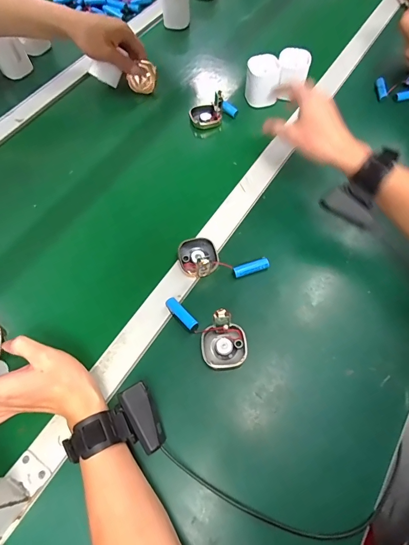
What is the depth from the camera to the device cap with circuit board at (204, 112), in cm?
61.0
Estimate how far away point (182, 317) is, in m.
0.435
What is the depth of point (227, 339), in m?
0.388
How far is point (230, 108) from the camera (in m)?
0.611
